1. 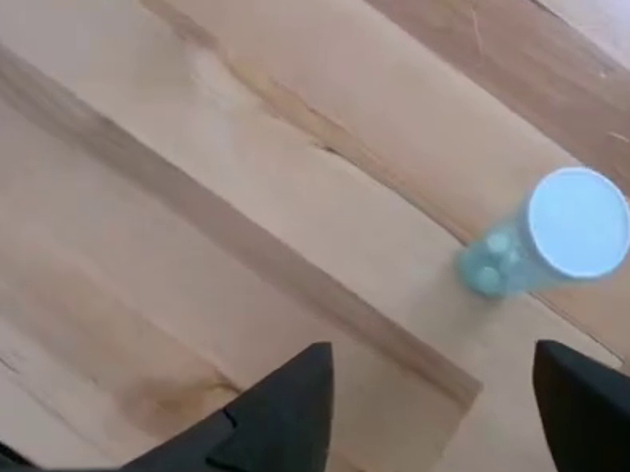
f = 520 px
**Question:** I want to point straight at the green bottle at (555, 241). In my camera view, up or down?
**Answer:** up

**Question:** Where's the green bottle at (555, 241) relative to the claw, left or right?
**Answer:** right

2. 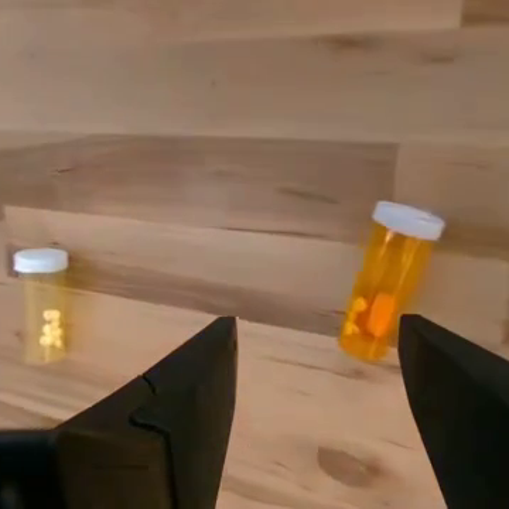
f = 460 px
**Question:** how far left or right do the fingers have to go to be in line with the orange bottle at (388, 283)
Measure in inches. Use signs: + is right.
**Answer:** 1.3

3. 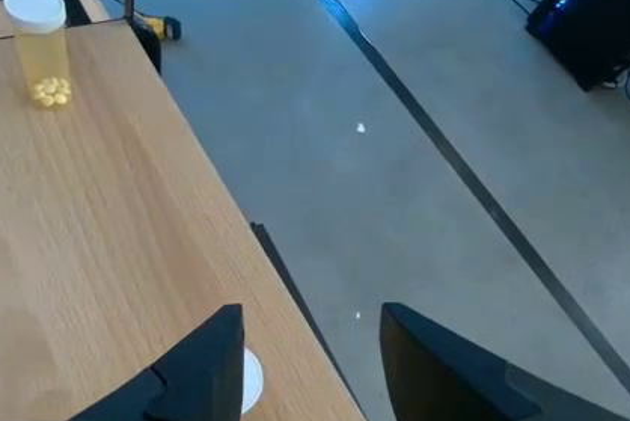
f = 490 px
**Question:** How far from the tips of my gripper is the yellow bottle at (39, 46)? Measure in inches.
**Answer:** 8.5

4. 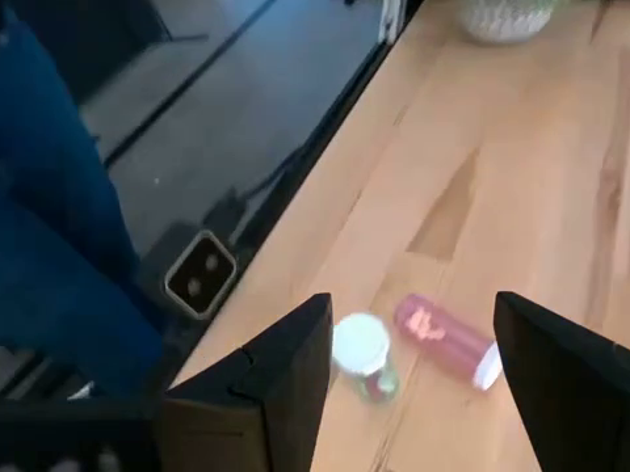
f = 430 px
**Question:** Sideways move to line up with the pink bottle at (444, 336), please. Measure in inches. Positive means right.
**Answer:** 1.0

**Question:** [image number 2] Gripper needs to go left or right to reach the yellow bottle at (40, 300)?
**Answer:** left

